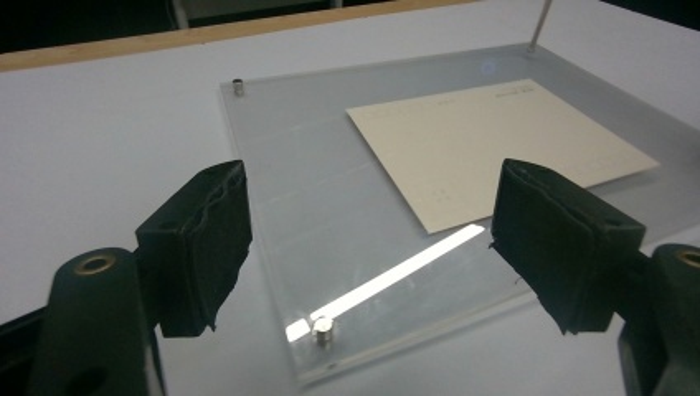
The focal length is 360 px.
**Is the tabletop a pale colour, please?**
Yes, it is pale.

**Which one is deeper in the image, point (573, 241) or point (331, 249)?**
point (331, 249)

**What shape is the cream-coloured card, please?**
The cream-coloured card is rectangular.

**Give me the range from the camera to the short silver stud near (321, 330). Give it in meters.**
0.156

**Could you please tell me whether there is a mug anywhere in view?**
No, there is no mug in view.

